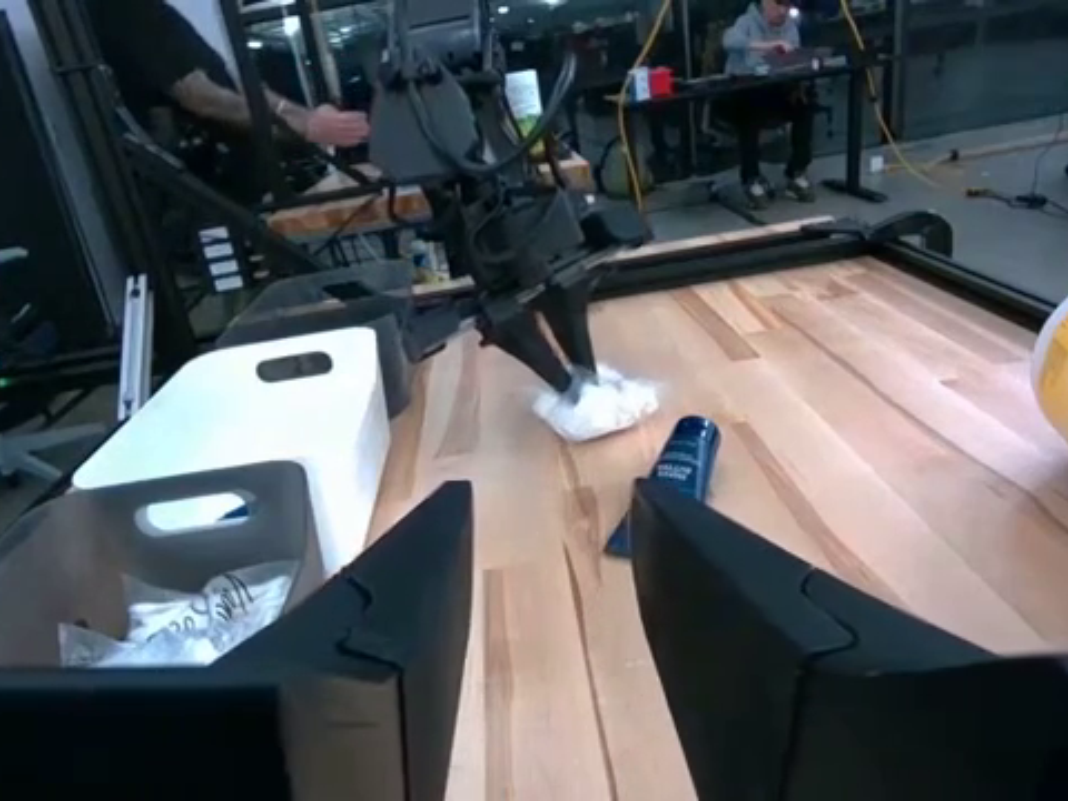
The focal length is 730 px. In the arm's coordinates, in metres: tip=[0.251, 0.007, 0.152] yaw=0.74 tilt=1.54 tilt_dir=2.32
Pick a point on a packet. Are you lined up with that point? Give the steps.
Packet: pixel (595, 401)
Spot straight below the gripper: below the picture
Offset right in the picture ≈ 0.025 m
Offset up in the picture ≈ 0.361 m
Picture right, in the arm's axes = (cos(yaw), sin(yaw)) = (cos(0.74), sin(0.74)) = (0.738, 0.674)
Picture up, in the arm's axes = (-sin(yaw), cos(yaw)) = (-0.674, 0.738)
Move = offset right * picture right + offset up * picture up = 0.025 * (0.738, 0.674) + 0.361 * (-0.674, 0.738) = (-0.225, 0.283) m
New position = tip + move = (0.251, 0.007) + (-0.225, 0.283) = (0.026, 0.290) m
Length of the move = sqrt((-0.225)^2 + 0.283^2) = 0.362 m
Lined up (within 0.02 m)? 0.362 >= 0.02, so no
